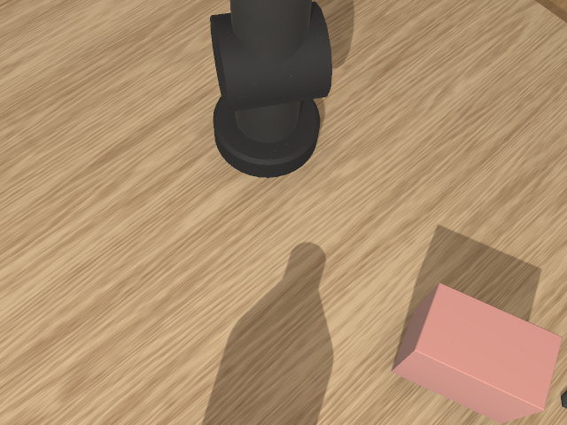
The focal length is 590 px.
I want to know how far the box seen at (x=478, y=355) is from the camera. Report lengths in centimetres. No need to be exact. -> Approximately 48cm.
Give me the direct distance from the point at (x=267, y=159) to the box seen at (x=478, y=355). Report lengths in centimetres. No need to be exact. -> It's about 28cm.
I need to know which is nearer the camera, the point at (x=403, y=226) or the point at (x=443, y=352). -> The point at (x=443, y=352) is the nearer one.
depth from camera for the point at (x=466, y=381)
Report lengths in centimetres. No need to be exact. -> It's about 48cm away.
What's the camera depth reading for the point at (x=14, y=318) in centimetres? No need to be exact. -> Its depth is about 56cm.
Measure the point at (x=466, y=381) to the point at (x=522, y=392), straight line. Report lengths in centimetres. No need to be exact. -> About 4cm, straight-line.
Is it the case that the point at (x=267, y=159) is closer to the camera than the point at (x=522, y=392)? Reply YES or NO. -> NO
